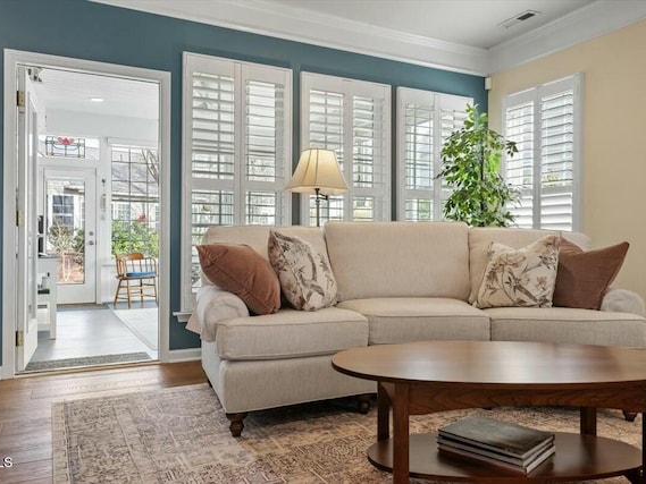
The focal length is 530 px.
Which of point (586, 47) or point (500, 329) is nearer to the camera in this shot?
point (500, 329)

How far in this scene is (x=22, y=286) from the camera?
3.58 metres

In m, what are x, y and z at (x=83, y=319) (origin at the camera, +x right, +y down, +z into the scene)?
(-2.77, 0.90, 6.27)

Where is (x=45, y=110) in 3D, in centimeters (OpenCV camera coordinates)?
(-371, -177, 727)

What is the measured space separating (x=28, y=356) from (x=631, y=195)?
14.8ft

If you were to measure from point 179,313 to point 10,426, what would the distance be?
4.88 ft

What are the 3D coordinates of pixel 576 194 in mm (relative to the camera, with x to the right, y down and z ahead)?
(2093, -394, 4364)

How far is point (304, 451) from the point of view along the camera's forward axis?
2175 millimetres

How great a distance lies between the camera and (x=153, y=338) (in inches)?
195

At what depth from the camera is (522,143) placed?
486cm

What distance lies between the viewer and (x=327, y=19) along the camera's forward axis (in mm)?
4454

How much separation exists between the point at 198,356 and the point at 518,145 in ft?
11.1

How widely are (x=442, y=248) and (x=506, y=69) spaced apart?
2.52 metres

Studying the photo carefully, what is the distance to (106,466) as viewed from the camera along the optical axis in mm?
2050

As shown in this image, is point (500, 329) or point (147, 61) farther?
point (147, 61)

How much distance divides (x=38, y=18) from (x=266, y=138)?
170 cm

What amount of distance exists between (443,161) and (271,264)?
2671 mm

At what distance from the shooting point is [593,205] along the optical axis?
4240mm

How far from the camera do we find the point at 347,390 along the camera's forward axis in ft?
8.71

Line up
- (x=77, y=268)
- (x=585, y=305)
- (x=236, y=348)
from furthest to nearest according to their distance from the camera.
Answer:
(x=77, y=268) > (x=585, y=305) > (x=236, y=348)

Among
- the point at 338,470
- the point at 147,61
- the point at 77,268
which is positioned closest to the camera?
the point at 338,470

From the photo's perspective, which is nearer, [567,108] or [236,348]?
[236,348]

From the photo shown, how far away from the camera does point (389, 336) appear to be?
2.71 m
